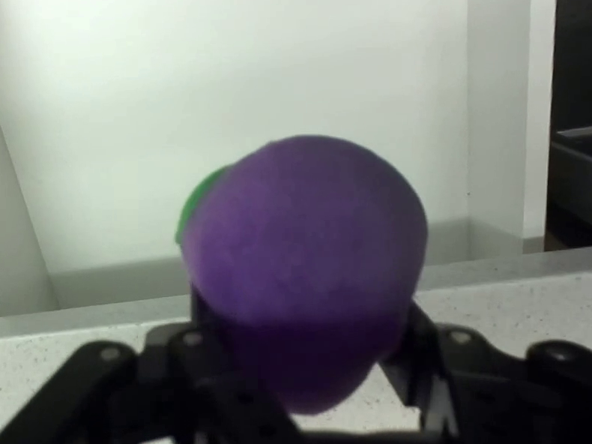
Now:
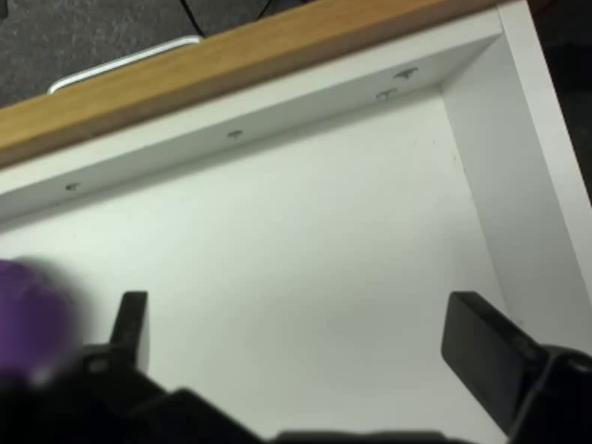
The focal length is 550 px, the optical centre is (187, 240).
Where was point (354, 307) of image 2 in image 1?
[338, 47]
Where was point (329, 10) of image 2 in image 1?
out of view
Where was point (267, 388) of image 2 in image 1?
[252, 112]
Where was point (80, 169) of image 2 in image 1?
out of view
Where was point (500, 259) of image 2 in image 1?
[473, 11]
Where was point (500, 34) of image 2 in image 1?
out of view
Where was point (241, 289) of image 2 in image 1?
[241, 20]
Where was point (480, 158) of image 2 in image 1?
out of view
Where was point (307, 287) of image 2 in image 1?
[300, 24]
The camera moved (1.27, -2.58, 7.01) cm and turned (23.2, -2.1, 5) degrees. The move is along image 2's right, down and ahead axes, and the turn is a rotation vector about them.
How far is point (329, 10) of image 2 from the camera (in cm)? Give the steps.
Same point in image 1: out of view, so can't triangulate
Depth ≈ 24.4 cm
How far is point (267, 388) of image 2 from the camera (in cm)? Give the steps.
Same point in image 1: (252, 112)
Lens distortion: small
With the camera's turn undone = (252, 112) rotated by (-23.2, 2.1, -5) degrees = (270, 332)
Shift in y = 332 − 388 = -56 px
Pixels from centre = 332 − 240 = 92 px
Depth = (focal length × move down − pixels from centre × move ahead) / shift = (550 × (-2.58) − 92 × 7.01) / (-56) = (-1419 − 644.92) / (-56) = -2063.92 / (-56) = 36.9 cm
